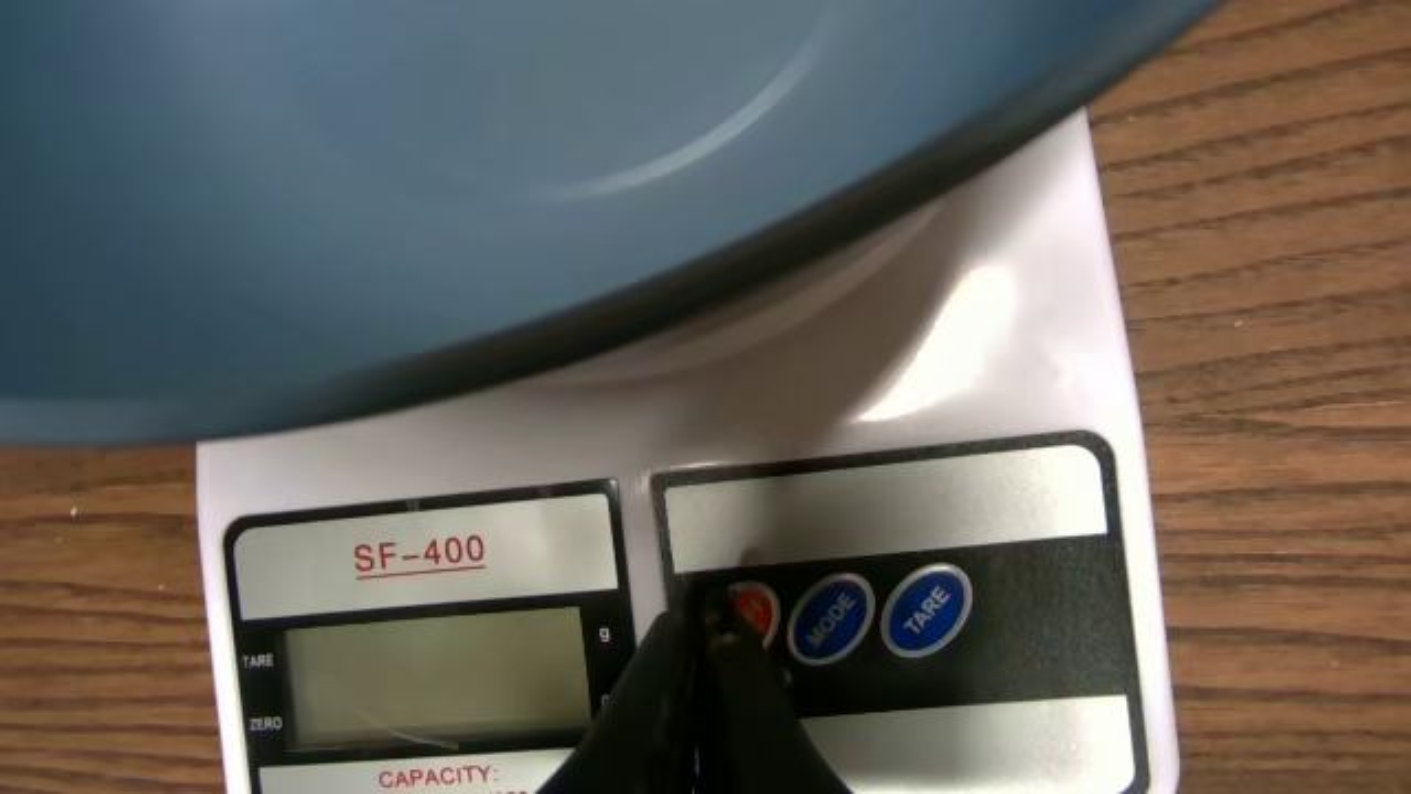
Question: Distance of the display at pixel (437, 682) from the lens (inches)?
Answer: 4.5

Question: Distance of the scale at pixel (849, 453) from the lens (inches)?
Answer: 4.3

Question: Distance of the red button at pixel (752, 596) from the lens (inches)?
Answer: 4.3

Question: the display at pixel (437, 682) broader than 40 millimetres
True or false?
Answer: False.

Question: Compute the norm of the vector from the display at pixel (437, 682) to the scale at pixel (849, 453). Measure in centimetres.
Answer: 7.5

